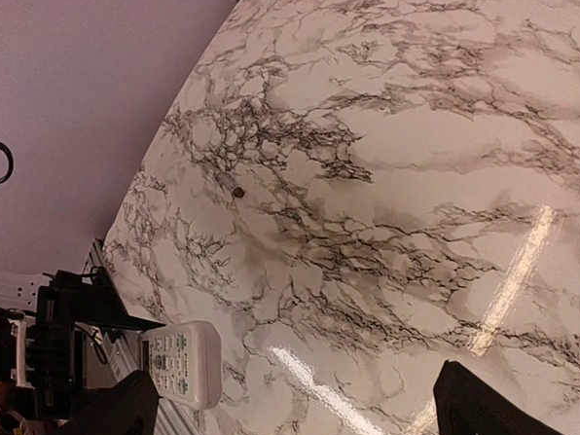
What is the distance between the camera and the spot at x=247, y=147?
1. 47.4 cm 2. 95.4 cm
1
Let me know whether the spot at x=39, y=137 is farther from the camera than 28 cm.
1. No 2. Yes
2
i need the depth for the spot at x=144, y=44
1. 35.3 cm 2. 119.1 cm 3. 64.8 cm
3
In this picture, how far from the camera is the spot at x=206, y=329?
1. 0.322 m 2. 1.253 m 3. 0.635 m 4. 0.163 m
4
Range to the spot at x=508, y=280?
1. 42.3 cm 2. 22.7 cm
2
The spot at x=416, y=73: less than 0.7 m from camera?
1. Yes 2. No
1
